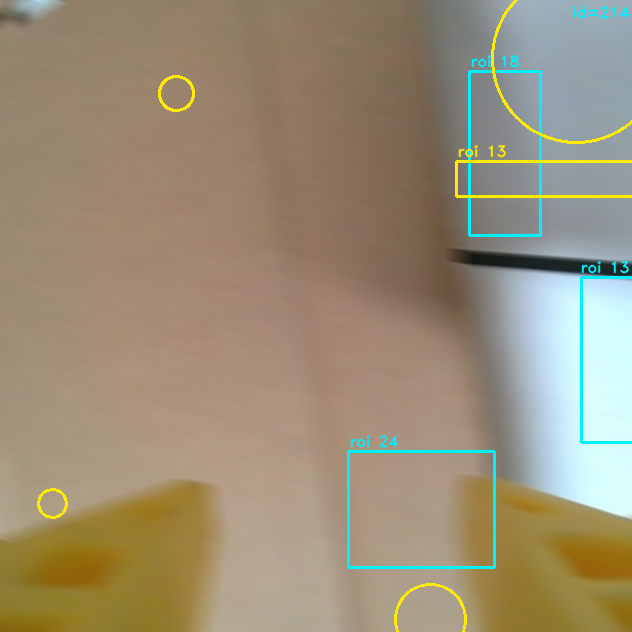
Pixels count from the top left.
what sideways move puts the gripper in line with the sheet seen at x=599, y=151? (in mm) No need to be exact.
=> right 70
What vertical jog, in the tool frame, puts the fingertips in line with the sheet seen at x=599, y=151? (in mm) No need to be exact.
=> up 46
